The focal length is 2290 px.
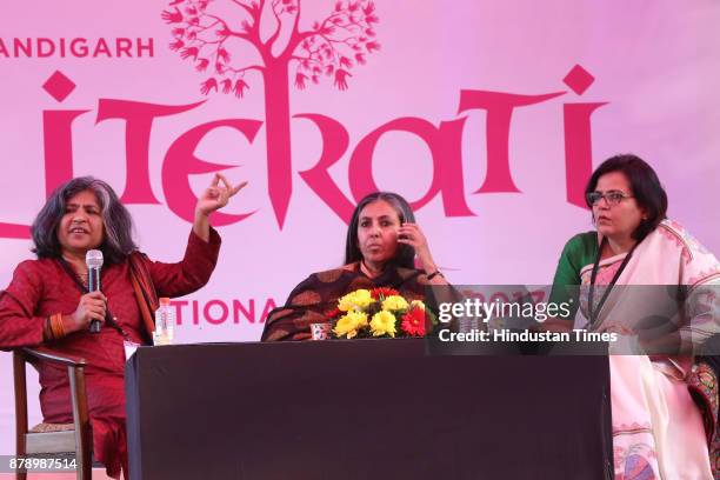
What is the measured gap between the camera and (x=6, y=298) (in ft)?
28.9

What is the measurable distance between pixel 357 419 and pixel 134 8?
202 inches

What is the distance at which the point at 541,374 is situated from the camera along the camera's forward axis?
6422 mm

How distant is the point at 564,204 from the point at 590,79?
639 mm

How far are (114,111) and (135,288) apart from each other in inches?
86.8

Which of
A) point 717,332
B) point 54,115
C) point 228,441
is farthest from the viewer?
point 54,115

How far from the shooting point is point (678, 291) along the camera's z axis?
8.29 m

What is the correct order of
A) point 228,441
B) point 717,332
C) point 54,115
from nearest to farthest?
point 228,441 → point 717,332 → point 54,115

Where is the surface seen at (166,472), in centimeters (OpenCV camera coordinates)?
(-53, 64, 630)

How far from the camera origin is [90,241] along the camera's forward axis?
9156mm

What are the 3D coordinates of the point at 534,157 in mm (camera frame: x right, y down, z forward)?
(870, -413, 11406)

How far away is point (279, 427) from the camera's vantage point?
21.0 ft

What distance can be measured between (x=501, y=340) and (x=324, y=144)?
487cm

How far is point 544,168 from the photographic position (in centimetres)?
1140

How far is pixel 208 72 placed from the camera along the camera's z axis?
11.2 m

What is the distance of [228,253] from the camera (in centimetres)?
1125

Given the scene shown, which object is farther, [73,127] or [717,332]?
[73,127]

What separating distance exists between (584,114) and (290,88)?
4.83 feet

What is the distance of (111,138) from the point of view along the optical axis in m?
11.2

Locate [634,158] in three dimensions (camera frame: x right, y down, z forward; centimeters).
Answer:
(107, -32, 896)

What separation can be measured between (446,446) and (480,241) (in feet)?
16.3

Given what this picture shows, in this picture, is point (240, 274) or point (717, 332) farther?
point (240, 274)

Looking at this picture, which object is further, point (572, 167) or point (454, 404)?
point (572, 167)
